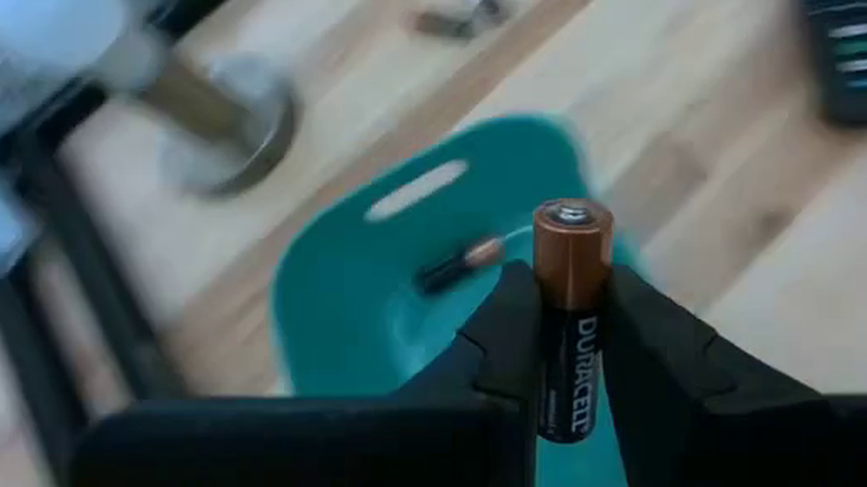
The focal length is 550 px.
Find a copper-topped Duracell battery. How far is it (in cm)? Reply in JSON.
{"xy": [575, 222], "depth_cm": 9.5}
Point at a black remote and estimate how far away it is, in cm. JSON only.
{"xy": [854, 62], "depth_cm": 26.9}
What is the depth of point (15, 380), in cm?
31.3
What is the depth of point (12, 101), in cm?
38.7
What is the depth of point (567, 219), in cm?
9.6
